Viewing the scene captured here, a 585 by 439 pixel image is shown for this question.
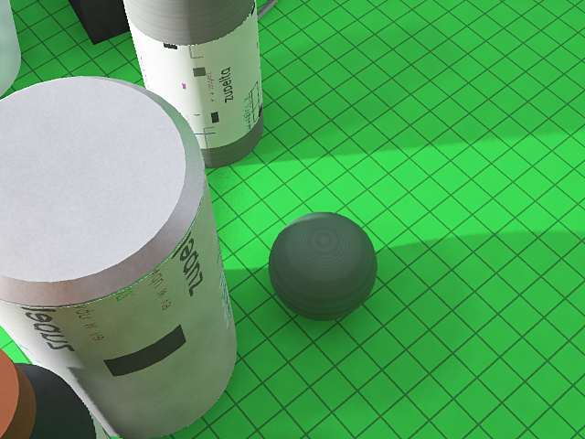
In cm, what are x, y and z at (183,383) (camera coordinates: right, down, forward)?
(-3.4, 5.0, 24.4)

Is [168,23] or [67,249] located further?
[168,23]

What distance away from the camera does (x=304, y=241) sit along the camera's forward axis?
10.80 inches

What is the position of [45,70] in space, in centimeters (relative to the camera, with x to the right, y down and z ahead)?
(-11.3, -6.8, 36.4)

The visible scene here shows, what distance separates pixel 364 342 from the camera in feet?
0.974

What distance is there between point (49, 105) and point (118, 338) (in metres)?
0.061

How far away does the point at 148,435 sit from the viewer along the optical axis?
0.891 feet

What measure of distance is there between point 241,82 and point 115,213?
128mm

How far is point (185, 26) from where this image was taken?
0.263 metres

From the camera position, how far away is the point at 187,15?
0.851ft

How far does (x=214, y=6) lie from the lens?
260mm

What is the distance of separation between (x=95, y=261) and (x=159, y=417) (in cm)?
9.7

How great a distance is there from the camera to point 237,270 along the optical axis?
31.2cm

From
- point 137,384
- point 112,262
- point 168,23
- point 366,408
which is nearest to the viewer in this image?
point 112,262

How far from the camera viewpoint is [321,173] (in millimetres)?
335

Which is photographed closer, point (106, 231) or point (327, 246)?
point (106, 231)

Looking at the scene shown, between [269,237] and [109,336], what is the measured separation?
0.430ft
